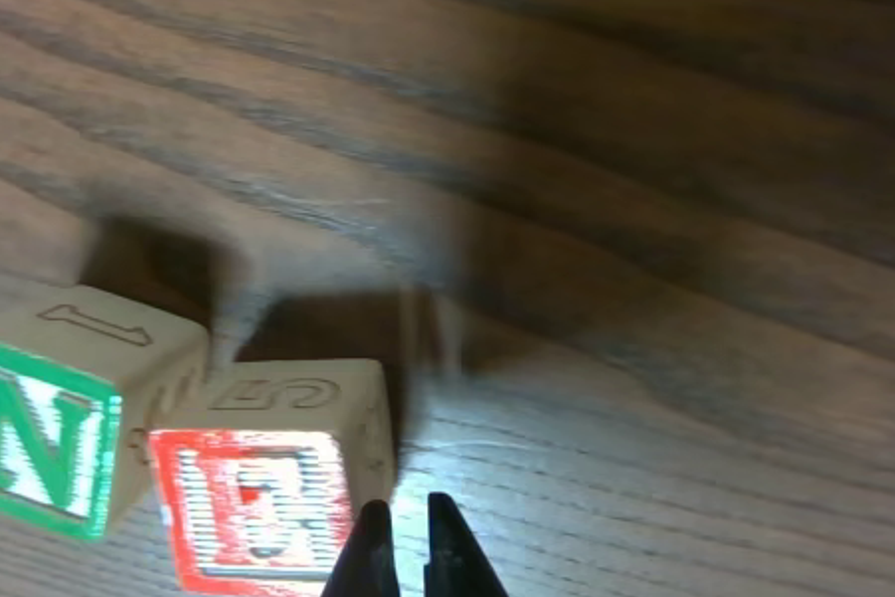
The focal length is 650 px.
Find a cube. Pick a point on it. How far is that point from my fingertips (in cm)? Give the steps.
Where the fingertips would meet: at (390, 554), depth: about 9.5 cm
Cube: at (72, 369), depth: about 9.6 cm
Ahead = object depth - fingertip depth = 9.6 - 9.5 = 0.1 cm
Right of the fingertips: about -4.7 cm
Down from the fingertips: about -2.7 cm
Total distance = sqrt(ahead^2 + right^2 + down^2) = sqrt(0.1^2 + (-4.7)^2 + (-2.7)^2) = 5.4 cm
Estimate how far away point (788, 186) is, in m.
0.099
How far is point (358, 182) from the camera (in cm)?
11.0
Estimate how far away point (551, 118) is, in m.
0.102
